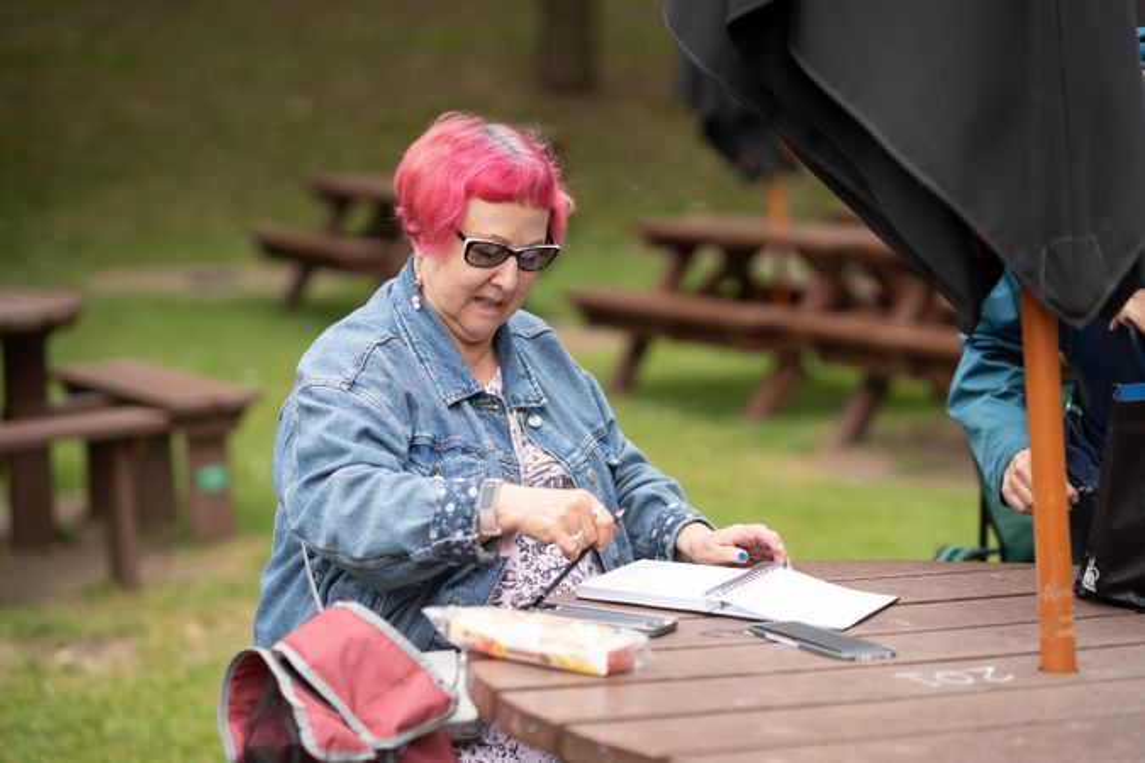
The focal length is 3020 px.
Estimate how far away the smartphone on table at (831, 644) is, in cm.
440.5
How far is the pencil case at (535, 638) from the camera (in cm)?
416.8
